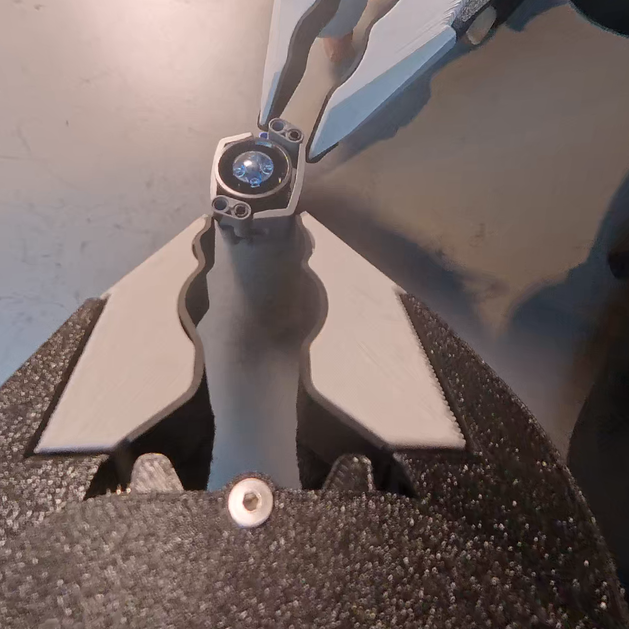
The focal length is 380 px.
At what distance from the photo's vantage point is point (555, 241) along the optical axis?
0.637 ft

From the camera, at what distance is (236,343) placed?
16.8 cm

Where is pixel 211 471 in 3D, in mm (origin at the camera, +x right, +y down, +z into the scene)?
(-44, 62, 163)

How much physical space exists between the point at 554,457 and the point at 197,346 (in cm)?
6.5

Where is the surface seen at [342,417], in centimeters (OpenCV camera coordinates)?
(0.4, 1.7, 7.3)

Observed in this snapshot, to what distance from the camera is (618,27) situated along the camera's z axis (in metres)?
0.208

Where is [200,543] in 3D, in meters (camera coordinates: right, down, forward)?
(-0.015, 0.028, 0.051)

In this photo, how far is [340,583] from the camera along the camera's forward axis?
0.051 metres

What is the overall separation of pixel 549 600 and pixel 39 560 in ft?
0.197

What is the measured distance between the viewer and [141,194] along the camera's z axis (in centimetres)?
16.6

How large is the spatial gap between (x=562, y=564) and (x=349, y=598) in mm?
30

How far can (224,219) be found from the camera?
13.7 cm

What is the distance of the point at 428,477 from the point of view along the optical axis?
2.62 inches

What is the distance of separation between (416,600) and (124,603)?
0.108 feet

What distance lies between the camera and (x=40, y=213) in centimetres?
15.8

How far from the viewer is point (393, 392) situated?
78 mm
